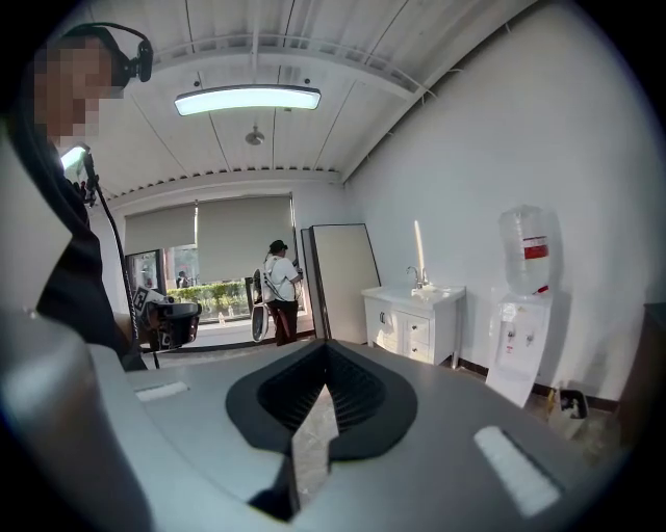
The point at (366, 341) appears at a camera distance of 2.086 m.
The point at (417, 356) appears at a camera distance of 1.160 m.
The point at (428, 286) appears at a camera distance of 1.540 m.
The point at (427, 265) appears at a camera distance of 1.555 m.
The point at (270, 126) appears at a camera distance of 1.504 m.
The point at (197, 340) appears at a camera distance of 1.994 m.
